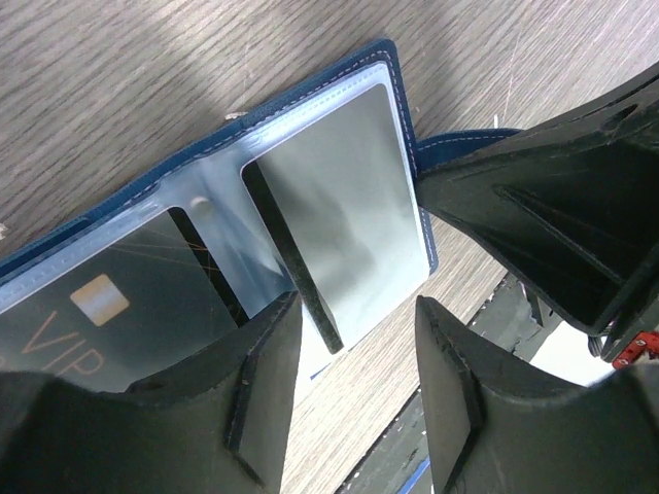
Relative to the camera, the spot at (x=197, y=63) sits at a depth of 11.1 cm.
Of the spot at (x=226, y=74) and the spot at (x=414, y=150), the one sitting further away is the spot at (x=414, y=150).
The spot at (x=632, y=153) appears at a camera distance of 10.5 cm.
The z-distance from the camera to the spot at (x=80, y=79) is 9.9 cm.
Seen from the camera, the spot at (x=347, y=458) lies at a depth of 21.9 cm.
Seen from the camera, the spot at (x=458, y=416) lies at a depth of 7.9 cm.
